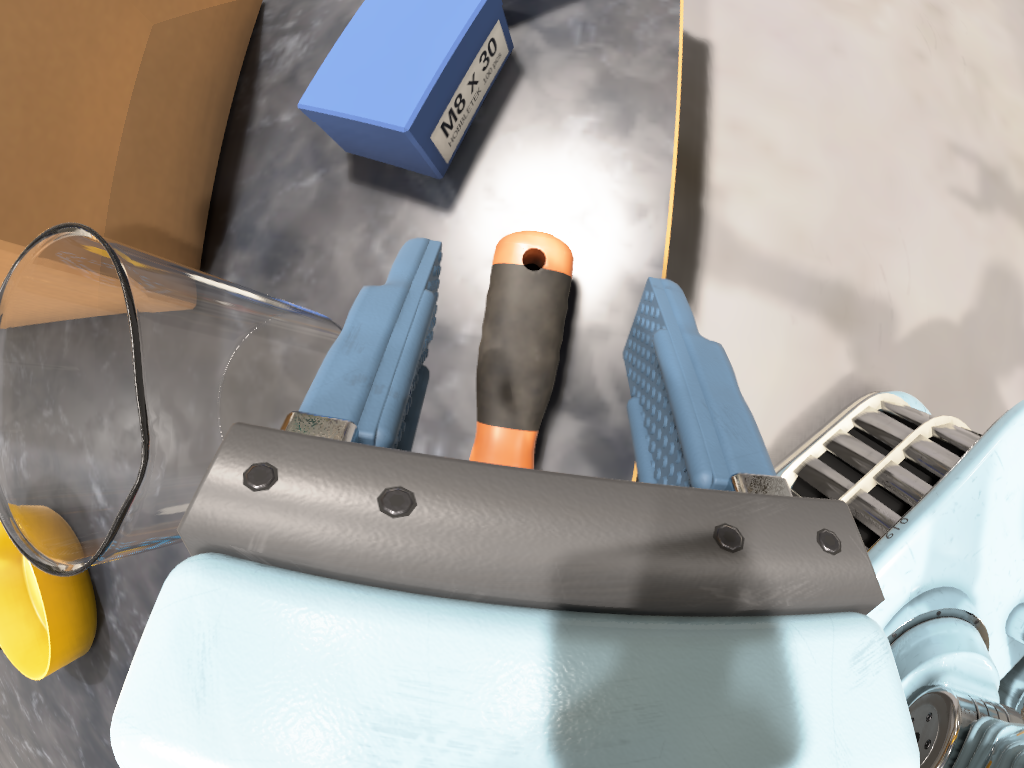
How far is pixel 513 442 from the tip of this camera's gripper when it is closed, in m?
0.068

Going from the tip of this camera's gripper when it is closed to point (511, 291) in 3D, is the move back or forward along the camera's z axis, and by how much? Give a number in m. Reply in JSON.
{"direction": "forward", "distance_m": 0.045}

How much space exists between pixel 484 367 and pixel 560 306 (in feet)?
0.121

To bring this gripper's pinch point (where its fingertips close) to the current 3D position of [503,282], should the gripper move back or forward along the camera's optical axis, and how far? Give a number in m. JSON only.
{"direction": "forward", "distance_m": 0.046}

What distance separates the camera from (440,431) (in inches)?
9.06

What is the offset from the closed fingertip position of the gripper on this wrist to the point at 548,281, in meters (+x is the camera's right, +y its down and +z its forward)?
(0.006, -0.014, 0.044)

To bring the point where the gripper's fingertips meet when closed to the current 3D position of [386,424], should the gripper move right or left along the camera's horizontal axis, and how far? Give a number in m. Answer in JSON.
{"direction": "left", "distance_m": 0.028}

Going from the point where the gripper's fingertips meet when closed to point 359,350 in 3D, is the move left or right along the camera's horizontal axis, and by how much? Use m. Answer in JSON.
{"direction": "left", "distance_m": 0.036}

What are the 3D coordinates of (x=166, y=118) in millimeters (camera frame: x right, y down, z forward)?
(-181, -139, 213)

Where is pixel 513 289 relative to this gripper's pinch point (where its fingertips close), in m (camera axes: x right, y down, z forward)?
(-0.007, -0.011, 0.045)

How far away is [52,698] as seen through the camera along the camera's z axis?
11.04 inches

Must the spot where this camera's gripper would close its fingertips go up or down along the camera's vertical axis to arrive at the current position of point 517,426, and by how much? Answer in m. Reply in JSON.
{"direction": "down", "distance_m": 0.040}

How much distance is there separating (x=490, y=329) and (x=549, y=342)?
23 millimetres

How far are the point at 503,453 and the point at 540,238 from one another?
8.3 cm

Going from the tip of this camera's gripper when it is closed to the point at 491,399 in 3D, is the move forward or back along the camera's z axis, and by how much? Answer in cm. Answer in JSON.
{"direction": "forward", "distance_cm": 4.8}

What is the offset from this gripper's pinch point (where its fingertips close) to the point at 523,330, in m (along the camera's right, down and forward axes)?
(-0.003, 0.005, 0.044)

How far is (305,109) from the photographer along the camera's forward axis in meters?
0.199

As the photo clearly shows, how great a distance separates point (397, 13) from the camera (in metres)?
0.193

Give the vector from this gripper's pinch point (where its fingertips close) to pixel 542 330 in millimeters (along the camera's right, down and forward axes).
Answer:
(4, 4, 45)

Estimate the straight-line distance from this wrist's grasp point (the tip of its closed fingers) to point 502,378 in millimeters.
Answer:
52
